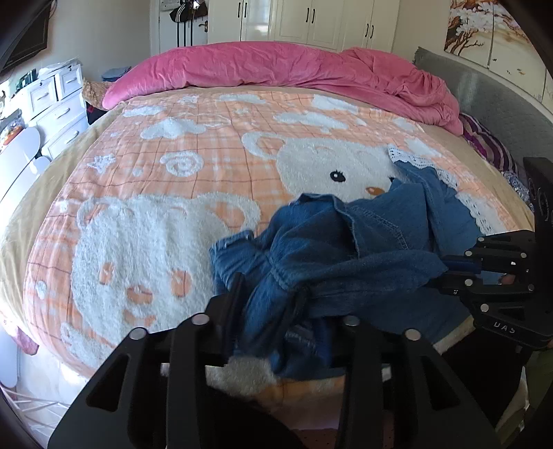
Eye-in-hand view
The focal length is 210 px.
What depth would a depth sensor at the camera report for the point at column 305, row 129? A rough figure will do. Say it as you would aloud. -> Four hundred five millimetres.
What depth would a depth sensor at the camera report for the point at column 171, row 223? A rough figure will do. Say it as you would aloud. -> Two hundred nine millimetres.
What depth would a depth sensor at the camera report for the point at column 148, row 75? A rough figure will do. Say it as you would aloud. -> Five hundred fifty-six millimetres.
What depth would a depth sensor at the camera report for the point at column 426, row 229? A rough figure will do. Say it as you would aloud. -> One hundred eighty-six millimetres.
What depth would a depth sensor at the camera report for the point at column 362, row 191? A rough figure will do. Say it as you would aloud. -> Two hundred ninety millimetres.
